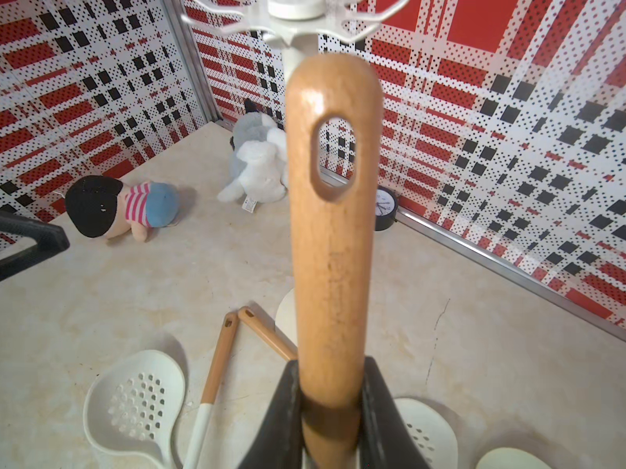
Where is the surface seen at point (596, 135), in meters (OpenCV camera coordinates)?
(0.370, -0.121, 0.319)

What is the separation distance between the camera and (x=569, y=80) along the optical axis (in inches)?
11.92

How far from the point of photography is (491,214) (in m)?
0.491

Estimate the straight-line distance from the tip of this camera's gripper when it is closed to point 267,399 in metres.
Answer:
0.350

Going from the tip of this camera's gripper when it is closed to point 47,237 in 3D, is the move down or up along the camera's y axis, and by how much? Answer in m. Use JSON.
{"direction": "up", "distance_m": 0.048}

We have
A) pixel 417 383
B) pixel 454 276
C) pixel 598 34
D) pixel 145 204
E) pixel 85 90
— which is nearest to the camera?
pixel 598 34

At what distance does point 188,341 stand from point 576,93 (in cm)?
63.6

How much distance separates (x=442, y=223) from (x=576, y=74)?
319 millimetres

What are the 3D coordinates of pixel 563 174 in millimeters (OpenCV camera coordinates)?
(378, -84, 372)

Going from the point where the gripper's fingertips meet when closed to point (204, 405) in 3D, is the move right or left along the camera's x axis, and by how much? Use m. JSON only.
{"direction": "left", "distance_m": 0.151}

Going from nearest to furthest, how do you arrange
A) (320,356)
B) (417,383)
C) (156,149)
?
(320,356), (417,383), (156,149)

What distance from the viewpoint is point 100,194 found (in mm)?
503

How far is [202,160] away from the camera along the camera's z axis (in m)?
0.690

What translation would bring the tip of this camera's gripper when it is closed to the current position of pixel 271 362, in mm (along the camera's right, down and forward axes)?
(-70, 137, 322)

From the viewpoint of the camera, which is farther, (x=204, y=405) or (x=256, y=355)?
(x=256, y=355)

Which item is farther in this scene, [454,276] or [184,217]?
[184,217]

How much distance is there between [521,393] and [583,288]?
0.236 meters

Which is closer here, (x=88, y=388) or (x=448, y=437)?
(x=448, y=437)

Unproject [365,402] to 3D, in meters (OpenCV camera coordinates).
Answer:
(0.015, 0.044, 0.074)

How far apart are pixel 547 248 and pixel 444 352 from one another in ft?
0.890

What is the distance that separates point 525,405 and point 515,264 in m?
0.246

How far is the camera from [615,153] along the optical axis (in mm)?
318

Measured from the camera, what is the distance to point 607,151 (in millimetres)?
323

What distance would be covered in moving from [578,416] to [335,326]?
1.692 feet

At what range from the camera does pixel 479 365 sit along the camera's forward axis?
1.306 ft

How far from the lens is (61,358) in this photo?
435 mm

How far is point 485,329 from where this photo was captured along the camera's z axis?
16.81 inches
